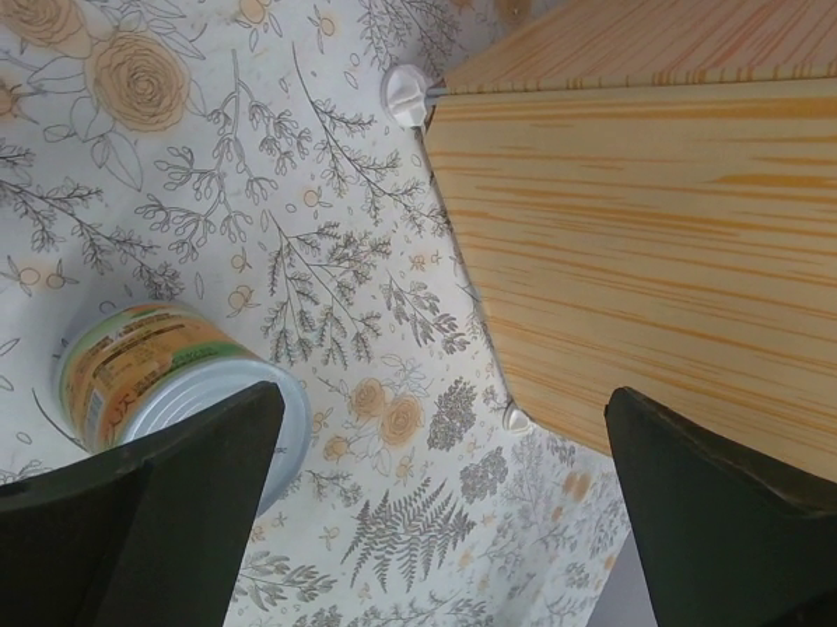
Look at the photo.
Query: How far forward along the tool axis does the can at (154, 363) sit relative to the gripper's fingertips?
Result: 3.5cm
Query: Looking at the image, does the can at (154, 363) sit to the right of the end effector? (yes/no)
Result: No
